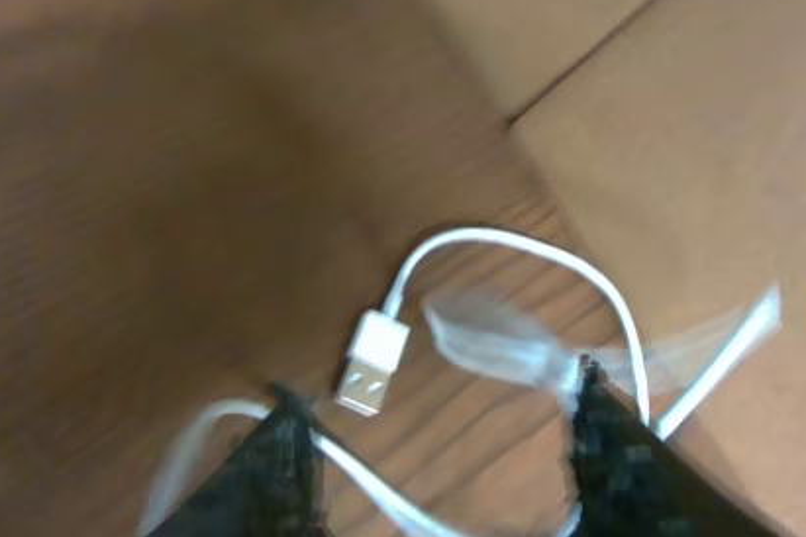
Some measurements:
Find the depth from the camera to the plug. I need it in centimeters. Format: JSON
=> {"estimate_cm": 17.6}
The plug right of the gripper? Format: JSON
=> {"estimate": false}
